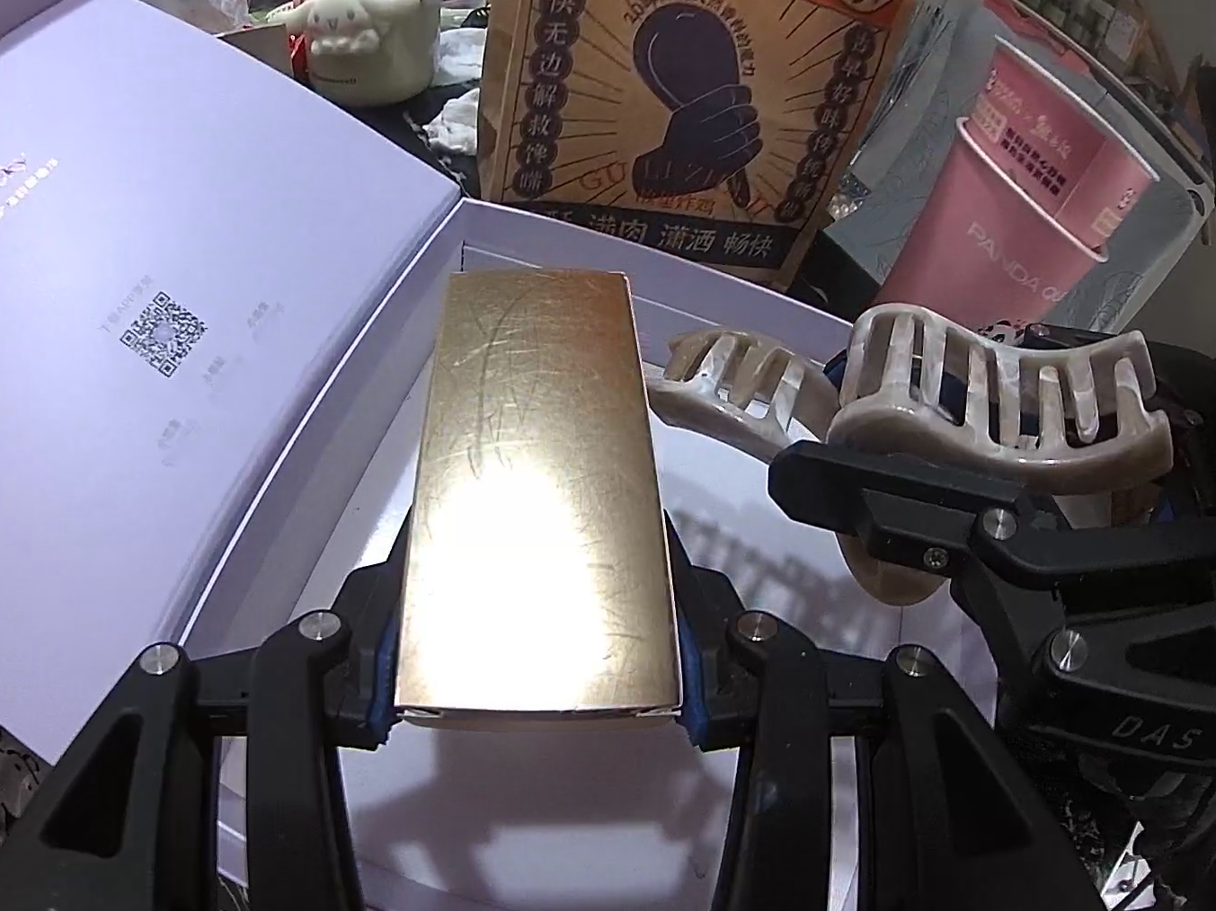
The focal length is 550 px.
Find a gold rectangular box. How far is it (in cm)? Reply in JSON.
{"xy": [536, 607], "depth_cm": 8.0}
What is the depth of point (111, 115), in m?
0.131
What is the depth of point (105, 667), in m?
0.084
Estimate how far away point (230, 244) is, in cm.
14.0
